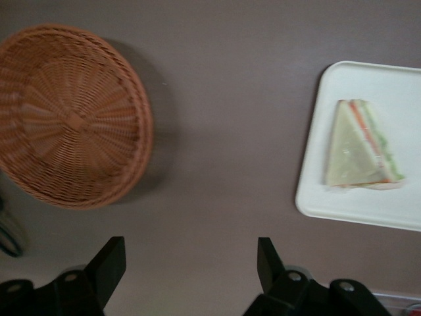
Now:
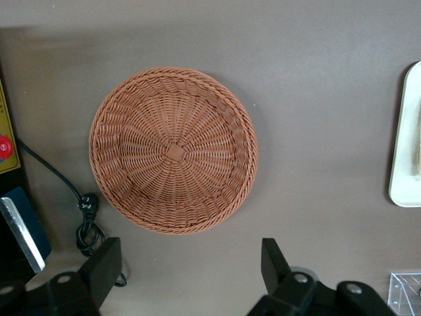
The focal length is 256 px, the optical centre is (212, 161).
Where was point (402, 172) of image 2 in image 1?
[311, 180]
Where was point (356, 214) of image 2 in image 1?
[262, 217]
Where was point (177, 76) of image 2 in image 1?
[72, 36]
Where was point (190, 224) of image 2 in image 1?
[81, 200]
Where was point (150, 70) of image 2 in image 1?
[42, 24]
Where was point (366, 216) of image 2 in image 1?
[272, 220]
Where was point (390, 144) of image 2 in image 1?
[302, 148]
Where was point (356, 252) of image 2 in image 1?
hidden
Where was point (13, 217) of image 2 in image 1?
out of view
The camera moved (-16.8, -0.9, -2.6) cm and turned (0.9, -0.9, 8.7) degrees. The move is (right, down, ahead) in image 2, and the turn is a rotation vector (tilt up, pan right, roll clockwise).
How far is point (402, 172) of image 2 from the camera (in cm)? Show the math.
In image 1: (311, 180)
Lens distortion: small
With the camera's turn undone = (311, 180) rotated by (-0.9, 0.9, -8.7) degrees = (318, 169)
Parallax in x = 318 - 402 = -84 px
Pixels from centre = 318 - 212 = 106 px
Depth = (focal length · move right - pixels from centre · move ahead) / parallax = (256 · (-16.8) - 106 · (-2.6)) / (-84) = (-4300.8 - (-275.6)) / (-84) = -4025.2 / (-84) = 47.9 cm
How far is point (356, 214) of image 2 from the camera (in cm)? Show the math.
In image 1: (262, 217)
Lens distortion: small
With the camera's turn undone = (262, 217) rotated by (-0.9, 0.9, -8.7) degrees = (275, 213)
Parallax in x = 275 - 356 = -81 px
Pixels from centre = 275 - 212 = 63 px
Depth = (focal length · move right - pixels from centre · move ahead) / parallax = (256 · (-16.8) - 63 · (-2.6)) / (-81) = (-4300.8 - (-163.8)) / (-81) = -4137 / (-81) = 51.1 cm
